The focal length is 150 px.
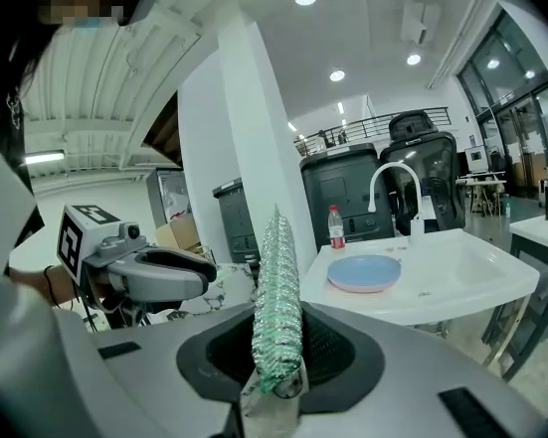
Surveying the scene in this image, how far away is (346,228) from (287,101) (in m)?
5.897

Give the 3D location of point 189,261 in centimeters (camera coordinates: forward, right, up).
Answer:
(17.4, -10.8, -5.3)

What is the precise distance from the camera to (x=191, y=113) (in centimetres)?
126.3

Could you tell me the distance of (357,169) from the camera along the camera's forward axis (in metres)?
0.831

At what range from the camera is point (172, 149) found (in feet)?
7.773

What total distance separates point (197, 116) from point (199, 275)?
1734mm

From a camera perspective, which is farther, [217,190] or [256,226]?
[217,190]

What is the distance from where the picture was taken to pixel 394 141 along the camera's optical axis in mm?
793

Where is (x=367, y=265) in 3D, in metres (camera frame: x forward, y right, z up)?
(0.503, 0.361, -0.179)

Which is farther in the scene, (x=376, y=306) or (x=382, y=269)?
(x=382, y=269)

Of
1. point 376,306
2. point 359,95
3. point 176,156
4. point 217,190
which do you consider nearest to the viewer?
point 376,306

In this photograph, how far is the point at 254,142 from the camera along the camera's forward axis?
0.626 m

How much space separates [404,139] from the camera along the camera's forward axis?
71.0 cm

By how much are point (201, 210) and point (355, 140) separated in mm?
5982

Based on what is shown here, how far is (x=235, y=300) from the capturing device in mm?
634

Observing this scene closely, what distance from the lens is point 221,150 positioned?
1395mm

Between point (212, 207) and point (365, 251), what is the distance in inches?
49.56

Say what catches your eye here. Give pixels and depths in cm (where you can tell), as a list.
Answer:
- white sink table [438, 288]
- white faucet [418, 227]: 45.7 cm
- green mesh scrubber [276, 282]
- red-capped bottle [335, 228]: 62.1 cm
- light blue plate [364, 270]: 47.9 cm
